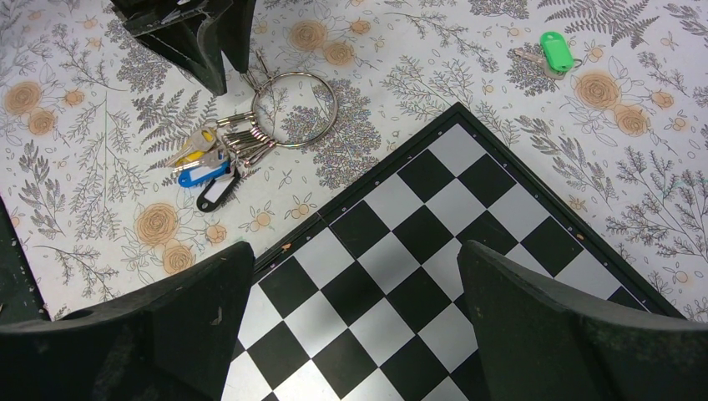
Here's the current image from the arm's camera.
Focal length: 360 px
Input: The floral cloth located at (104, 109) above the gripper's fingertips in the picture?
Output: Yes.
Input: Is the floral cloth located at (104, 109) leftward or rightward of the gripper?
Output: Left.
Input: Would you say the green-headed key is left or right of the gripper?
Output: Right.
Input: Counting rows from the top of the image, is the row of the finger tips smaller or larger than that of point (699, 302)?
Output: Smaller.
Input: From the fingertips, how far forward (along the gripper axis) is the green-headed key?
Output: 10.3 in.
